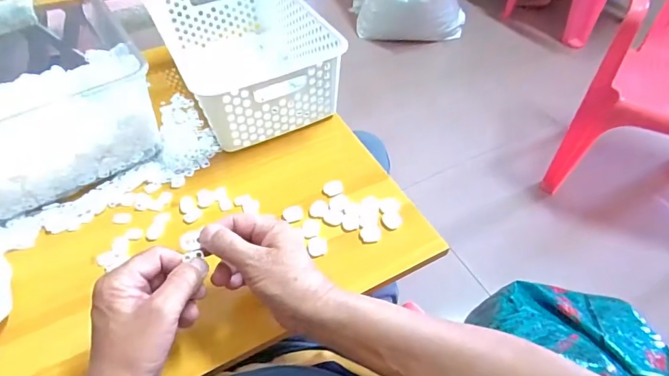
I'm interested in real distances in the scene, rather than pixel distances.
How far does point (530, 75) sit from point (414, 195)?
586 mm

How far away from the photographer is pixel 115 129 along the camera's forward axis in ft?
1.639

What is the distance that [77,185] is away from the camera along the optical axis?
52.1cm

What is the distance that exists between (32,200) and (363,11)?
1.485 m

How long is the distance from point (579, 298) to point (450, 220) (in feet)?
1.568

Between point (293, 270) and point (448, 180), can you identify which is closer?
point (293, 270)

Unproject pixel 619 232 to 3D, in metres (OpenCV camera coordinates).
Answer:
(0.887, 0.140, 1.311)

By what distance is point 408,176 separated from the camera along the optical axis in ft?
4.134

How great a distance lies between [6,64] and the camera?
1030 millimetres

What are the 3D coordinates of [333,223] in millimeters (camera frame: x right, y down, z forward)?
(-1, 42, 496)

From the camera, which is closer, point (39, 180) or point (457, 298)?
point (39, 180)

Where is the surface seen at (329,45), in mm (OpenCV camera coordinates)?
(-7, -195, 577)

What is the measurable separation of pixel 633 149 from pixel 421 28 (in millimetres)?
832

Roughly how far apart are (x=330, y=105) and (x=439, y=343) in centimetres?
36.9

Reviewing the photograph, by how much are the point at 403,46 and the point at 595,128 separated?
93.1 cm

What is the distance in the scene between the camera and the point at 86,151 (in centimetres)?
50.0

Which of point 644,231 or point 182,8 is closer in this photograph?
point 182,8

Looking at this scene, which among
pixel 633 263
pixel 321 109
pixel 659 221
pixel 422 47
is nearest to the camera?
pixel 321 109

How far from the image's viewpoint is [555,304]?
0.685 meters

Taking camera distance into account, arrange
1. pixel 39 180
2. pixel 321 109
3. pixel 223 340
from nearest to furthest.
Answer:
pixel 223 340 < pixel 39 180 < pixel 321 109

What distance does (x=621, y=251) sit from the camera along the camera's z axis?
1331mm

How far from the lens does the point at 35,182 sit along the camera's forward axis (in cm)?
48.9

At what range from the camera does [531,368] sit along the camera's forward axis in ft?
1.076
